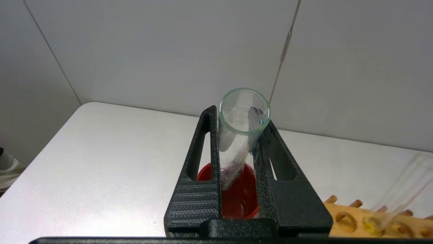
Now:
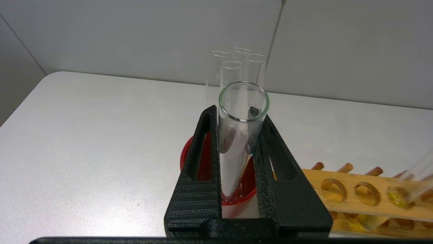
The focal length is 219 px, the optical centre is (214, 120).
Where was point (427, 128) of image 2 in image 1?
[413, 167]
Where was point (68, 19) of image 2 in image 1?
[107, 63]
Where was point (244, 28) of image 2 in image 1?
[250, 77]
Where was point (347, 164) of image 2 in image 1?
[332, 196]
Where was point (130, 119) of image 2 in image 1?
[150, 147]
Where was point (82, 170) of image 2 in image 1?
[109, 189]
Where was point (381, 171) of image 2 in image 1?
[361, 203]
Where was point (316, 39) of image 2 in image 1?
[310, 87]
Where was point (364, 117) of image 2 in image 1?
[355, 154]
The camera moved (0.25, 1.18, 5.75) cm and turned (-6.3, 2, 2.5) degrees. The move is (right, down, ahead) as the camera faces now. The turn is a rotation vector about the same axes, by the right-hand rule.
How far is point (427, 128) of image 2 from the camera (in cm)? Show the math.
Match in image 1: (413, 167)
Lens distortion: small
Corrected for the turn = (413, 167) rotated by (6.3, -2, -2.5) degrees = (398, 133)
Shift in x = 398 − 427 = -29 px
Pixels from centre = 398 − 214 = 184 px
Depth = (focal length × move right − pixels from centre × move ahead) ÷ shift = (219 × 0.25 − 184 × 5.75) ÷ (-29) = (54.75 − 1058) ÷ (-29) = -1003.25 ÷ (-29) = 34.6 cm
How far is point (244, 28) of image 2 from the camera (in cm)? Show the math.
Match in image 1: (250, 77)
Lens distortion: small
Corrected for the turn = (250, 77) rotated by (6.3, -2, -2.5) degrees = (241, 50)
Shift in y = 50 − 28 = 22 px
Pixels from centre = 50 − 120 = -70 px
Depth = (focal length × move down − pixels from centre × move ahead) ÷ shift = (219 × 1.18 − (-70) × 5.75) ÷ 22 = (258.42 − (-402.5)) ÷ 22 = 660.92 ÷ 22 = 30.0 cm
